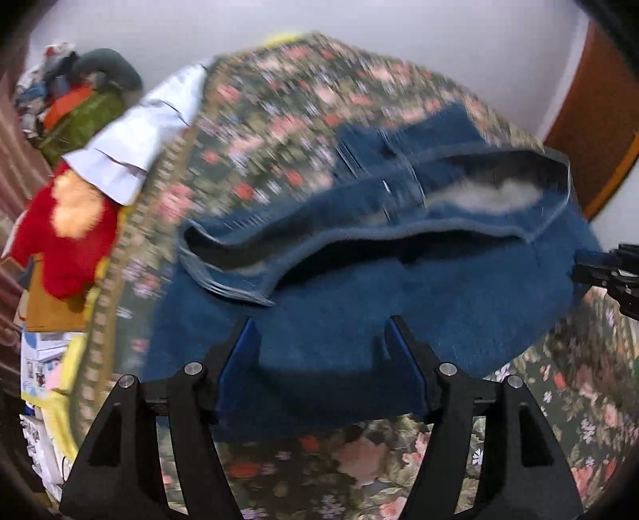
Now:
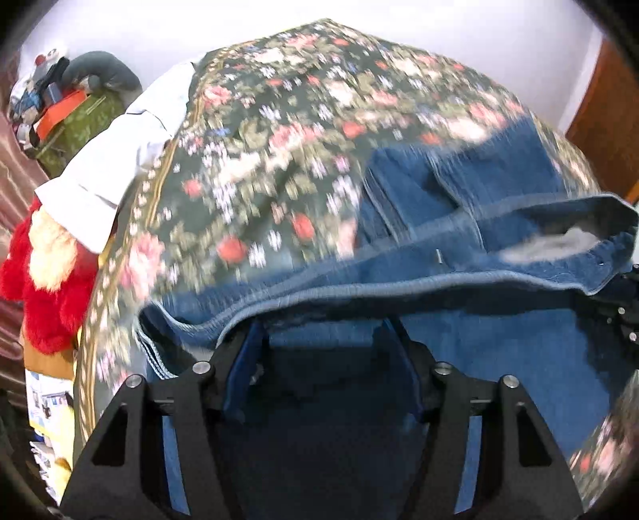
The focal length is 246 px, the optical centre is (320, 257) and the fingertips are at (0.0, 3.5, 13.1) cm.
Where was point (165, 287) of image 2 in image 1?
[195, 215]
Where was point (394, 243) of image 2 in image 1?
[356, 180]
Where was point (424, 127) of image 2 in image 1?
[386, 118]
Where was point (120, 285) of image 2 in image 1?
[156, 215]
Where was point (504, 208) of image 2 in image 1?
[431, 155]
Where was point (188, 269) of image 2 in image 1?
[213, 204]
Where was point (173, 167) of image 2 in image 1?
[196, 143]
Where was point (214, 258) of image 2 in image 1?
[233, 197]
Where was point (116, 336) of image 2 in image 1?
[151, 250]
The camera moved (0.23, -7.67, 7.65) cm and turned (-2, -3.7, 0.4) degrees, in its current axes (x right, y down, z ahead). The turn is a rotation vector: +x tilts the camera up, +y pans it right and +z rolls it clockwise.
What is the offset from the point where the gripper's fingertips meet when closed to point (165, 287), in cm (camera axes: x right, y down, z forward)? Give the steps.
Match in image 1: (195, 215)
Lens distortion: too large to triangulate
Depth by eye: about 17.0 cm
Right of the camera: about -12.6 cm
Down from the camera: about 2.4 cm
Offset = (right, down, depth) - fingertips = (-12.6, 2.4, 17.0) - (0.0, 3.5, 13.1) = (-12.6, -1.1, 3.9) cm
Between the fingers? no
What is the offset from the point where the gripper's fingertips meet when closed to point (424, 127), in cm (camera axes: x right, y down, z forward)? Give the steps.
Match in image 1: (386, 118)
Lens distortion: too large to triangulate
Depth by eye: about 22.0 cm
Right of the camera: about 11.2 cm
Down from the camera: about -14.0 cm
Offset = (right, down, depth) - fingertips = (11.2, -14.0, 22.0) - (0.0, 3.5, 13.1) = (11.2, -17.5, 8.9) cm
Between the fingers? no
